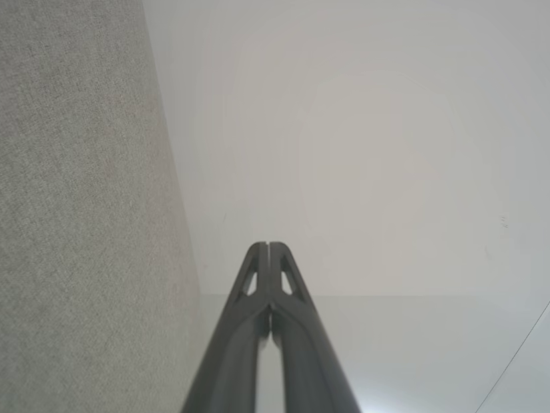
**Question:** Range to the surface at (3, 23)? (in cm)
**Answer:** Around 14.6 centimetres

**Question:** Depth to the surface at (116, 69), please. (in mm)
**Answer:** Around 250 millimetres

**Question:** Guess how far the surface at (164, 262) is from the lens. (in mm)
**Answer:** Around 344 millimetres

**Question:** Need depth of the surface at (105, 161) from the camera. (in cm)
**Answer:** Around 23.0 centimetres

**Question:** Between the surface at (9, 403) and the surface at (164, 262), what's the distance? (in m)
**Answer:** Around 0.194 metres

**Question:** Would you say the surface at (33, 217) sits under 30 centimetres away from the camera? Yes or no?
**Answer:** Yes

